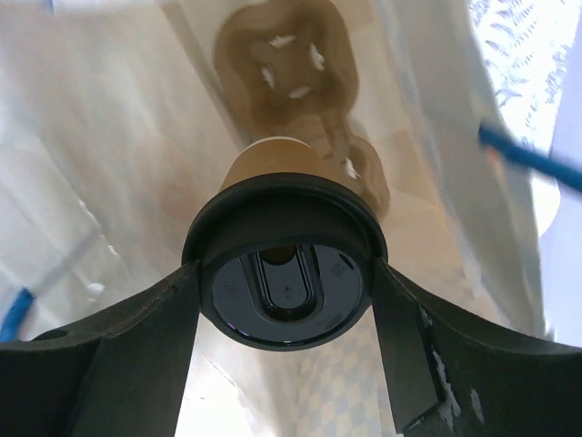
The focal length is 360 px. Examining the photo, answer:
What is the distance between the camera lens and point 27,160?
11.33 inches

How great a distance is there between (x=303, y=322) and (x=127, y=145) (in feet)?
0.81

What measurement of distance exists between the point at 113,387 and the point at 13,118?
0.973 ft

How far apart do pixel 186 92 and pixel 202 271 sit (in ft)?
0.78

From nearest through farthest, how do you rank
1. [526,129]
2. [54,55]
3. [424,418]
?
1. [424,418]
2. [54,55]
3. [526,129]

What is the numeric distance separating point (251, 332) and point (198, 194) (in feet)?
0.73

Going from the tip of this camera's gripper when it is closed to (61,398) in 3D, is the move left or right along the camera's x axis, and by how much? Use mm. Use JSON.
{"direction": "left", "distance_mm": 37}

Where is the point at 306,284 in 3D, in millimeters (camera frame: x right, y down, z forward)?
(6, 25, 142)

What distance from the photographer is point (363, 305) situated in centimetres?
14.7

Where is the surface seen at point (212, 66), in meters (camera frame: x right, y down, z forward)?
(-0.071, -0.140, 0.321)

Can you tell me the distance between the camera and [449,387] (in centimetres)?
7.6

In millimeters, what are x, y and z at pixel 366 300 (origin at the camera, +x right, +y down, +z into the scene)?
(31, 32, 146)

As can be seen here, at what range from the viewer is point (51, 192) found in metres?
0.30

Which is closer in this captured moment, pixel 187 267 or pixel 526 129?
pixel 187 267

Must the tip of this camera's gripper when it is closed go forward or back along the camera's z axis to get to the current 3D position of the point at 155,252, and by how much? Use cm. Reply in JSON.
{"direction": "forward", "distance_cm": 19.9}

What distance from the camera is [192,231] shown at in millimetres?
138

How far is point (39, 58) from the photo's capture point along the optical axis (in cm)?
27.3

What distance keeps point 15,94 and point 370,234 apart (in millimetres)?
297

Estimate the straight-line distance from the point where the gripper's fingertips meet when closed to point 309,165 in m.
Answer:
0.05

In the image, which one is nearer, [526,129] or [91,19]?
[91,19]

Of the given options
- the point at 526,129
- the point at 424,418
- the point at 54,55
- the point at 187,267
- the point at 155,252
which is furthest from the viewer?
the point at 526,129

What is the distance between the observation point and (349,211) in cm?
13.9

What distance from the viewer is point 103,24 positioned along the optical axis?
0.924 ft

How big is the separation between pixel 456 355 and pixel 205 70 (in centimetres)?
31.6

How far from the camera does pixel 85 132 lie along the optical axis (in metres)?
0.30

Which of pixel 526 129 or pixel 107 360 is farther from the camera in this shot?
pixel 526 129

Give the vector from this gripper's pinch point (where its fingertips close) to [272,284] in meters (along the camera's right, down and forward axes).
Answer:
(-0.006, 0.005, -0.008)
